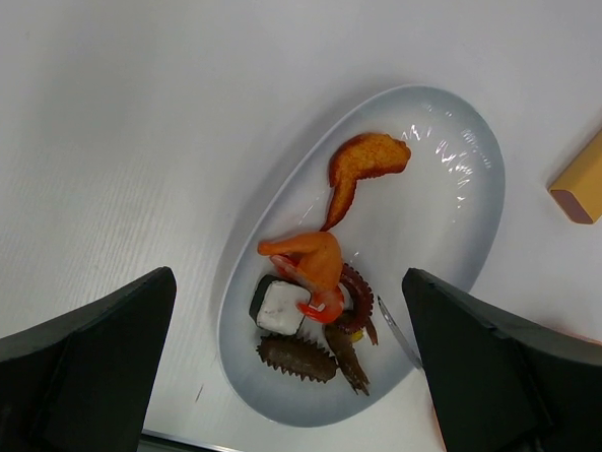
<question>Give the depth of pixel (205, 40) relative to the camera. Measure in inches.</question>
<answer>About 12.5 inches.</answer>
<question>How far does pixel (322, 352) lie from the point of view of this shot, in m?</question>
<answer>About 0.339 meters.</answer>
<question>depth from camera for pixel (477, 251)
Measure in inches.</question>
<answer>About 14.2 inches.</answer>
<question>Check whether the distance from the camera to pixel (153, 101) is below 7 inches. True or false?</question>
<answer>False.</answer>
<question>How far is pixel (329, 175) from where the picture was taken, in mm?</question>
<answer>About 338 millimeters.</answer>
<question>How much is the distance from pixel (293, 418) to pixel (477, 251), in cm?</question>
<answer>About 21.9 centimeters.</answer>
